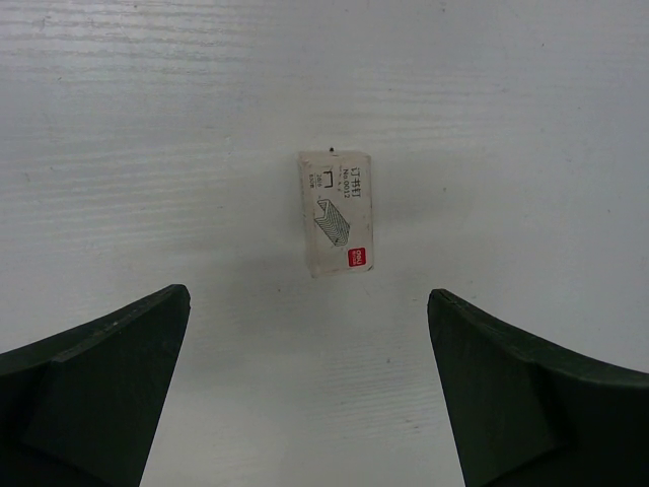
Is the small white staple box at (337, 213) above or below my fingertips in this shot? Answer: above
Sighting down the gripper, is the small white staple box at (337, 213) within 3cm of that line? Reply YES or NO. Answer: YES
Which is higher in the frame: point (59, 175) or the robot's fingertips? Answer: point (59, 175)
